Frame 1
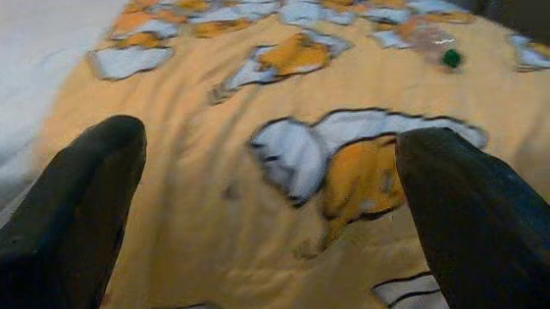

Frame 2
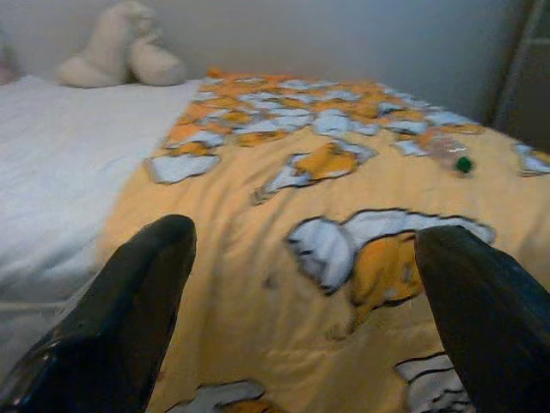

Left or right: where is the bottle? right
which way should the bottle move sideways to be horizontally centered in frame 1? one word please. left
